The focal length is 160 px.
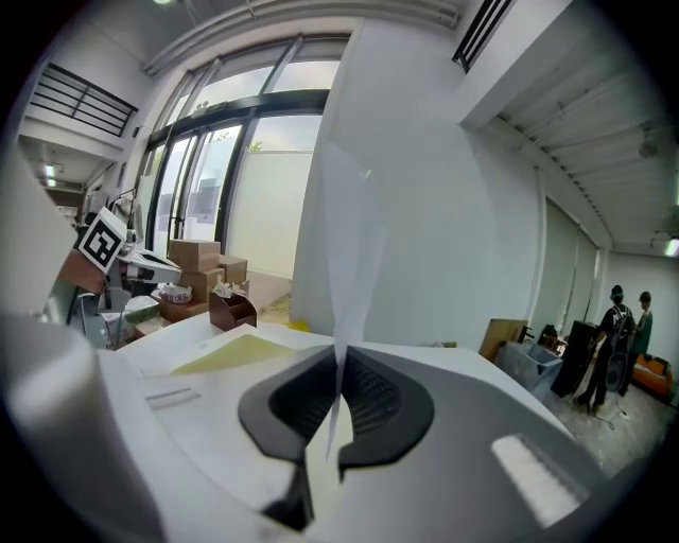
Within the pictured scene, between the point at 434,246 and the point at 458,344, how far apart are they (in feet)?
2.81

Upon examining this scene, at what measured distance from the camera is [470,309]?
1.07 m

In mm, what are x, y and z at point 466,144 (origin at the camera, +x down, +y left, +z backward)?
(-1042, -1036, -943)

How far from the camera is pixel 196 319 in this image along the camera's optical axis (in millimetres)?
475

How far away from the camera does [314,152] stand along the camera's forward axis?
3.315 feet

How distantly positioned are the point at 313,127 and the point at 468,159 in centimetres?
146.3

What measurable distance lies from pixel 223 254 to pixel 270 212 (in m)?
0.66

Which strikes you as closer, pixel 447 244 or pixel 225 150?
pixel 447 244

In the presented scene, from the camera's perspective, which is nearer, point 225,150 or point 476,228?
point 476,228

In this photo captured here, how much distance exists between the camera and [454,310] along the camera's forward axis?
108.2 cm

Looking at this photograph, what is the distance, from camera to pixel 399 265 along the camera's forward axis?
1077 mm

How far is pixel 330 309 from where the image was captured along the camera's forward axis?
1.13 metres

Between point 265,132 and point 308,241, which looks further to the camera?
point 265,132

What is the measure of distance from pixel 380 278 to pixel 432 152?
1.06 metres

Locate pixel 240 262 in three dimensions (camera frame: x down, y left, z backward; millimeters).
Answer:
(-47, 811, -1142)

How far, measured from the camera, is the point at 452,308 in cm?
108.2

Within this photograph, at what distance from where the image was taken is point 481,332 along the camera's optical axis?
1.09 metres
